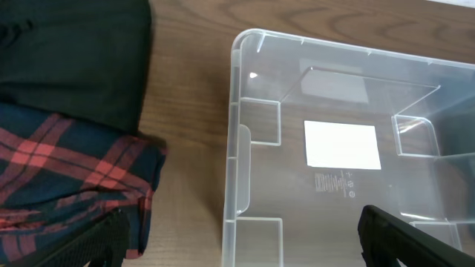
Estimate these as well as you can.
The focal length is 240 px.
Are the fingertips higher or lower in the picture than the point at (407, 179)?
lower
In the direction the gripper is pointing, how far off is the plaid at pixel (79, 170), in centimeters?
approximately 14.0 cm
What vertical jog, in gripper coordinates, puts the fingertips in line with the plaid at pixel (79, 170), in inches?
3.0 in down
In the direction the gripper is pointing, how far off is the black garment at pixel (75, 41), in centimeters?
approximately 24.6 cm
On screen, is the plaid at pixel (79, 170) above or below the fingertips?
above
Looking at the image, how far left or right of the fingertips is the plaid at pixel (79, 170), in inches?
6.7 in left
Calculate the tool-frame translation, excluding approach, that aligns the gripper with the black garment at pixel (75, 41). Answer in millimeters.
205 mm left, 44 mm up
